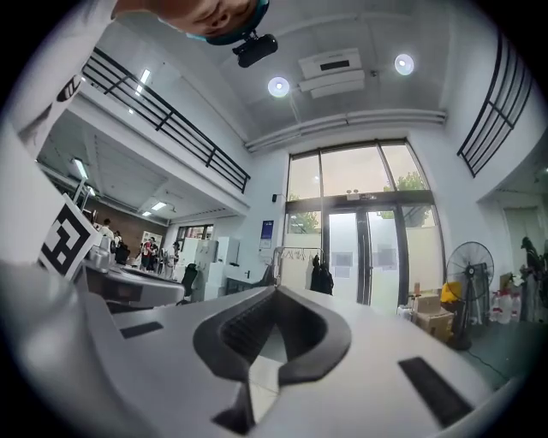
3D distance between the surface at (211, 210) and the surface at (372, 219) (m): 4.33
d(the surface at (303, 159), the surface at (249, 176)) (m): 1.66
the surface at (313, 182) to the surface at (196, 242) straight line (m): 4.25
